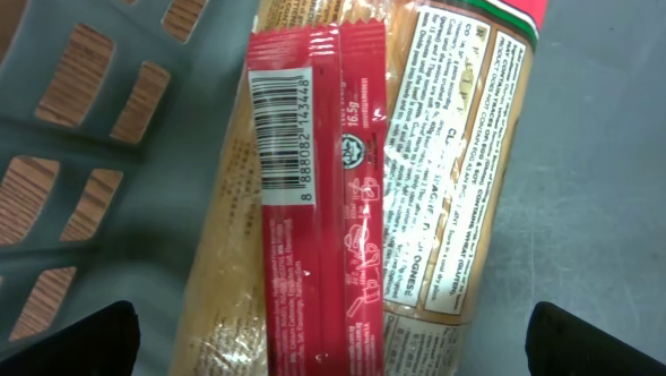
Say how far the spot at column 156, row 230 is from the spot at column 556, row 360. In mm, please. Just the number.
Answer: 127
Range to the spot at column 556, row 360? In mm, please. Just the number.
Answer: 82
Along the viewing direction, how far away is the spot at column 663, row 62? In mm, please. Just the number.
Answer: 121
Distance from the spot at column 192, row 150 to the spot at column 1, row 268? In mm, please. Just the number.
Answer: 63
Estimate how far from the lens the spot at column 156, row 230 is. In mm, please. Just the number.
Answer: 132
